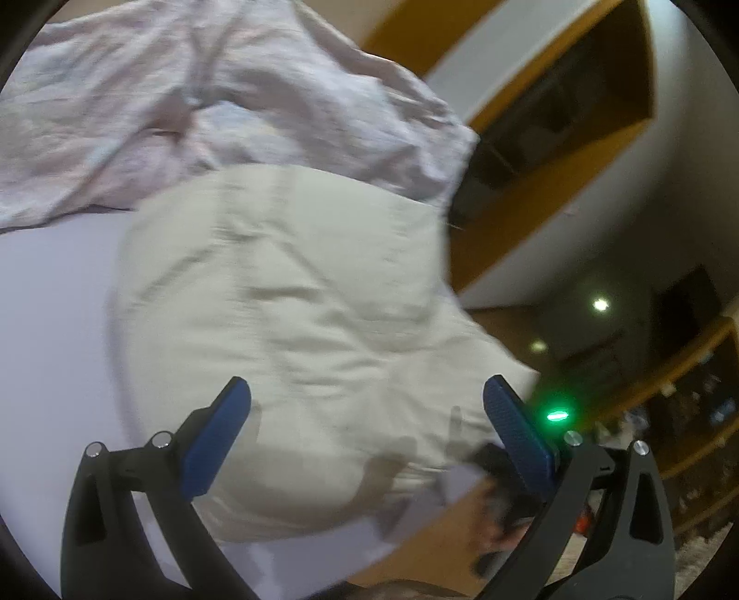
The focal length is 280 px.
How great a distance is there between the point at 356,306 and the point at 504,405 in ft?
0.37

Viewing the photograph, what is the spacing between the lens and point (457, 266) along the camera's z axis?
1746mm

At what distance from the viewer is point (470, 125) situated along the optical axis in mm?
622

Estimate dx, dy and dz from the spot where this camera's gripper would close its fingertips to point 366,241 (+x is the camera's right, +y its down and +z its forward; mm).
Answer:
(-1, -76, 60)

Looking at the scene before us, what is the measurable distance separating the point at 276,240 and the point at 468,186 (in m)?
1.48

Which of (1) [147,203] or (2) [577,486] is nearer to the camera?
(2) [577,486]

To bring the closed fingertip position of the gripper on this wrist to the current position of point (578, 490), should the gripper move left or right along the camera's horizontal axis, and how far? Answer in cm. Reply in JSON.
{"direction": "right", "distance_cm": 5.1}

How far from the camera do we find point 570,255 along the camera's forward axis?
211.4 cm

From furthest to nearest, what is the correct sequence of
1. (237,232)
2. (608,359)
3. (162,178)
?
(608,359), (162,178), (237,232)

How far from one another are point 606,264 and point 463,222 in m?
2.73

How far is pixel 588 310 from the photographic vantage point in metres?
2.98

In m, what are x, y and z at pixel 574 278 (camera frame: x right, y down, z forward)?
(2.790, -0.328, 3.121)

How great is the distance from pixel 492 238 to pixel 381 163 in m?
1.32

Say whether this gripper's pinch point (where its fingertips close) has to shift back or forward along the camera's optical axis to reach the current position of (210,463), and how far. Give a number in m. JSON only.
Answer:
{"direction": "back", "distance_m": 0.061}

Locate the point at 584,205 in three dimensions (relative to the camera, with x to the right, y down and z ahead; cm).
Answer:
(130.7, -58.7, 128.9)

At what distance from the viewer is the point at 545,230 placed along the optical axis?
1.39 meters

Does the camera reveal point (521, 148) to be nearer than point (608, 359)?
Yes

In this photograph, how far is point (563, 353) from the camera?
329.3 cm

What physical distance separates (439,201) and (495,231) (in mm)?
1064

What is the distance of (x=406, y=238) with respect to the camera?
0.672 ft

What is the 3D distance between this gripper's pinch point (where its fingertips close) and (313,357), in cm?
4.6

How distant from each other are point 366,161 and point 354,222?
0.29m

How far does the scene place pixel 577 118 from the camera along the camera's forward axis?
973 mm

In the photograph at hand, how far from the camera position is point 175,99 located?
0.24m

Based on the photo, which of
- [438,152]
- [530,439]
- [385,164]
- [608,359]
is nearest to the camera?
[530,439]

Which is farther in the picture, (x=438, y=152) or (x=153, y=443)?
(x=438, y=152)

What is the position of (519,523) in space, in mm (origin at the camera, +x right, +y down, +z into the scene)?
(146, 214, 184)
